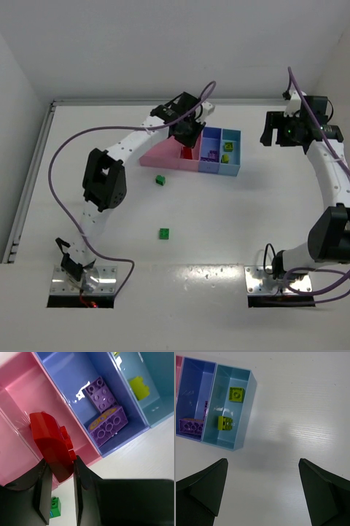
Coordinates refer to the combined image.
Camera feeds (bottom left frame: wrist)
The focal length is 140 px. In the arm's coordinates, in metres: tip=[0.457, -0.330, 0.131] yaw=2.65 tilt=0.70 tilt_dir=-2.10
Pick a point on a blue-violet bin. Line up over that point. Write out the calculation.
Blue-violet bin: at (65, 370)
Spot straight below the gripper: (63, 456)
Gap right in the picture: about 0.004 m
Gap up in the picture: about 0.114 m
Picture right, in the arm's axes = (cos(yaw), sin(yaw)) = (cos(2.65), sin(2.65)) = (-0.882, 0.472)
Picture up, in the arm's axes = (-sin(yaw), cos(yaw)) = (-0.472, -0.882)
Move = gap right * picture right + gap up * picture up = 0.004 * (-0.882, 0.472) + 0.114 * (-0.472, -0.882) = (-0.057, -0.099) m
Goal = tip + move = (0.457, -0.330) + (-0.057, -0.099) = (0.400, -0.429) m
Distance to move = sqrt((-0.057)^2 + (-0.099)^2) = 0.114 m
Lined up before the move (within 0.02 m)? 0.114 >= 0.02, so no
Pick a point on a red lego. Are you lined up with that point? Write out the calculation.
Red lego: at (55, 449)
Spot straight below the gripper: (63, 456)
Gap right in the picture: about -0.005 m
Gap up in the picture: about 0.018 m
Picture right, in the arm's axes = (cos(yaw), sin(yaw)) = (cos(2.65), sin(2.65)) = (-0.882, 0.472)
Picture up, in the arm's axes = (-sin(yaw), cos(yaw)) = (-0.472, -0.882)
Move = gap right * picture right + gap up * picture up = -0.005 * (-0.882, 0.472) + 0.018 * (-0.472, -0.882) = (-0.004, -0.018) m
Goal = tip + move = (0.457, -0.330) + (-0.004, -0.018) = (0.453, -0.348) m
Distance to move = sqrt((-0.004)^2 + (-0.018)^2) = 0.018 m
Lined up (within 0.02 m)? 0.018 < 0.02, so yes
